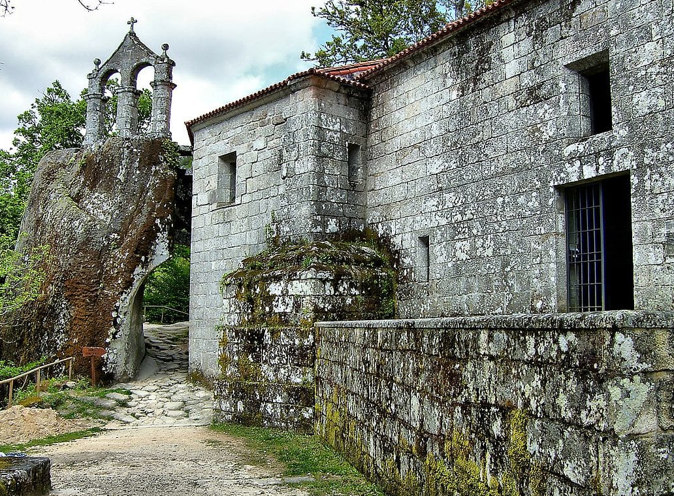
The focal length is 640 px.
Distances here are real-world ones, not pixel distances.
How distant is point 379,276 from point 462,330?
5746 millimetres

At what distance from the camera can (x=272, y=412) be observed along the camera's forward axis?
8.30 m

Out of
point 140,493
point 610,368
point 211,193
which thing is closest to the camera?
point 610,368

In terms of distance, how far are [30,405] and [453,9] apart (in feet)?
54.1

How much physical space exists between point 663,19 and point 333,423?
5318 mm

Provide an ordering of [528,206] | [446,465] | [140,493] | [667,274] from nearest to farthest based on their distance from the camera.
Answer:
[446,465], [140,493], [667,274], [528,206]

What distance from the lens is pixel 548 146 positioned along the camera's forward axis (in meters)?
7.64

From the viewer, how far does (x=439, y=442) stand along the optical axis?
12.2 ft

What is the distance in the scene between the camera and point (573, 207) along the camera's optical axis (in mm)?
7555

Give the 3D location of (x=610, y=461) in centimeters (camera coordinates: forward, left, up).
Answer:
(235, -100, -78)

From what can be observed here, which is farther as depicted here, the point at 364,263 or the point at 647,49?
the point at 364,263

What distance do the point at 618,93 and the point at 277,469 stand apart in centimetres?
528

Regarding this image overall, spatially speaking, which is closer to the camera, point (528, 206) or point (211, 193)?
point (528, 206)

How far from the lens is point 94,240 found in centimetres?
1346

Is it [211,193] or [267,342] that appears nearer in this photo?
[267,342]

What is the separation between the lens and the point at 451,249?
8.73 meters

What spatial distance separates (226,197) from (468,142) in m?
5.17

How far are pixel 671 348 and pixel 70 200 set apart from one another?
1394 centimetres

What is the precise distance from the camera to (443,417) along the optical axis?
12.1 ft

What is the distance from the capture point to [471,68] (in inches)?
345

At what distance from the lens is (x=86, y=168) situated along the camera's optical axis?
47.4 ft

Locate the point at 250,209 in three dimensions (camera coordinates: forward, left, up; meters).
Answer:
(11.33, 1.52, 0.67)

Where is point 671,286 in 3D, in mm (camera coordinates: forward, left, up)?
(6325, -3267, -378)
